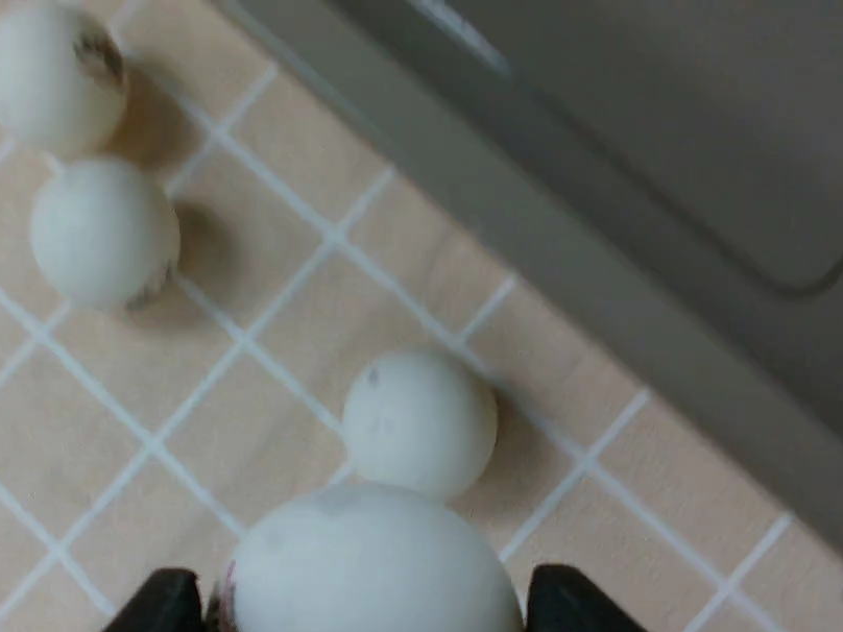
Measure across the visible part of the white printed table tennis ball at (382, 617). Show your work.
Physical size ≈ 3.6 cm
Endpoints: (207, 617), (520, 617)
Apparent size = 520 − 207 = 313 px
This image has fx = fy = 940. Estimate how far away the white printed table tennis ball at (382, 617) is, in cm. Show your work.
Distance from the camera = focal length × physical size ÷ apparent size = 940 × 3.6 ÷ 313 = 10.8 cm
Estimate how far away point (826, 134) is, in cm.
26.2
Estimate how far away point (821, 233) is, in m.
0.259
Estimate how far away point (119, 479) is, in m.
0.274
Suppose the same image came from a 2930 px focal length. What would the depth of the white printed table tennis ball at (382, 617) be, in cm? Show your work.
Distance from the camera = focal length × physical size ÷ apparent size = 2930 × 3.6 ÷ 313 = 33.7 cm
